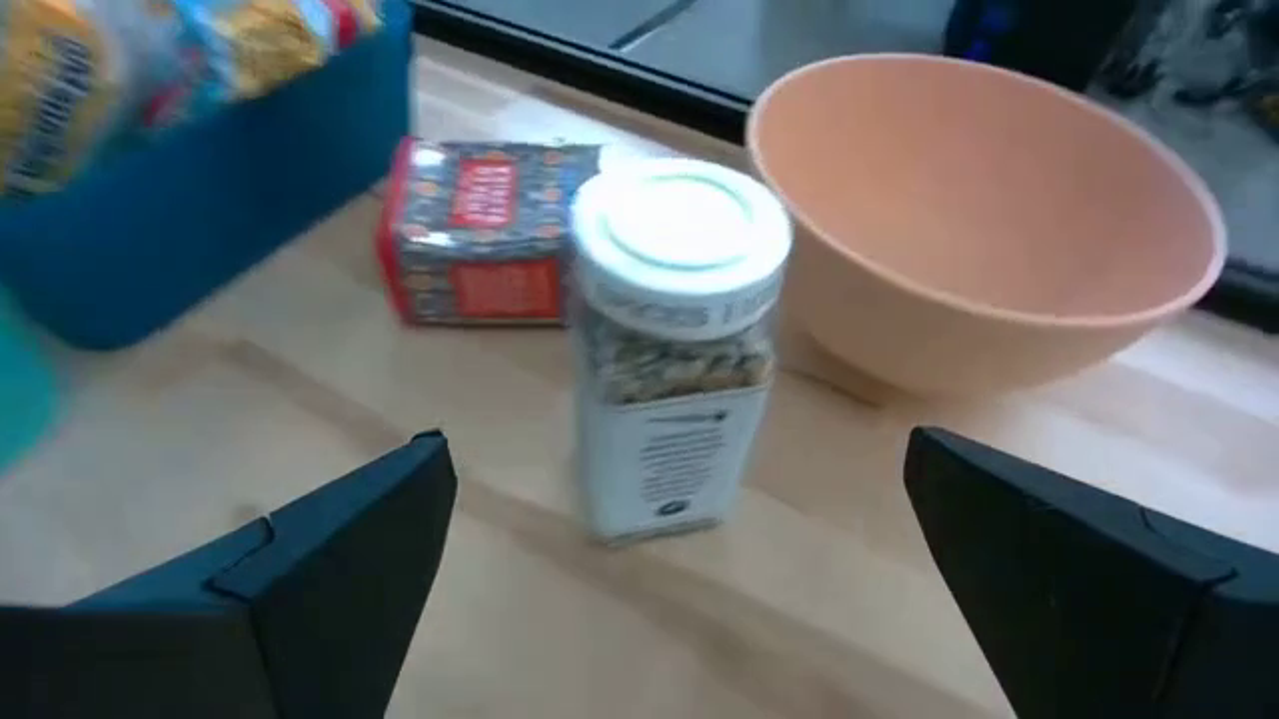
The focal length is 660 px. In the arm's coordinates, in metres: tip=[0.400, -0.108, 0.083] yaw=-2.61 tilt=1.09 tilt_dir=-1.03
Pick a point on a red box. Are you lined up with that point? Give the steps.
Red box: pixel (490, 232)
Going straight down, the gripper lands at: (675, 650)
Error right in the image ≈ -0.061 m
Error up in the image ≈ 0.124 m
Image right, in the arm's axes = (cos(yaw), sin(yaw)) = (cos(-2.61), sin(-2.61)) = (-0.862, -0.507)
Image up, in the arm's axes = (-sin(yaw), cos(yaw)) = (0.507, -0.862)
Move = error right · image right + error up · image up = -0.061 · (-0.862, -0.507) + 0.124 · (0.507, -0.862) = (0.115, -0.076) m
Target = tip + move = (0.400, -0.108) + (0.115, -0.076) = (0.515, -0.184) m
Distance to move = √(0.115² + (-0.076)²) = 0.138 m
Lined up (within 0.02 m)? 0.138 ≥ 0.02, so no
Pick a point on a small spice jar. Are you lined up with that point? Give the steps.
Small spice jar: pixel (680, 350)
Going straight down, the gripper lands at: (675, 650)
Error right in the image ≈ -0.001 m
Error up in the image ≈ 0.030 m
Image right, in the arm's axes = (cos(yaw), sin(yaw)) = (cos(-2.61), sin(-2.61)) = (-0.862, -0.507)
Image up, in the arm's axes = (-sin(yaw), cos(yaw)) = (0.507, -0.862)
Move = error right · image right + error up · image up = -0.001 · (-0.862, -0.507) + 0.030 · (0.507, -0.862) = (0.016, -0.025) m
Target = tip + move = (0.400, -0.108) + (0.016, -0.025) = (0.416, -0.133) m
Distance to move = √(0.016² + (-0.025)²) = 0.030 m
Lined up (within 0.02 m)? 0.030 ≥ 0.02, so no
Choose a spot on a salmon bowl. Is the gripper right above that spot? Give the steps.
Salmon bowl: pixel (990, 210)
Going straight down, the gripper lands at: (675, 650)
Error right in the image ≈ 0.133 m
Error up in the image ≈ 0.159 m
Image right, in the arm's axes = (cos(yaw), sin(yaw)) = (cos(-2.61), sin(-2.61)) = (-0.862, -0.507)
Image up, in the arm's axes = (-sin(yaw), cos(yaw)) = (0.507, -0.862)
Move = error right · image right + error up · image up = 0.133 · (-0.862, -0.507) + 0.159 · (0.507, -0.862) = (-0.034, -0.204) m
Target = tip + move = (0.400, -0.108) + (-0.034, -0.204) = (0.366, -0.312) m
Distance to move = √((-0.034)² + (-0.204)²) = 0.207 m
Lined up (within 0.02 m)? 0.207 ≥ 0.02, so no
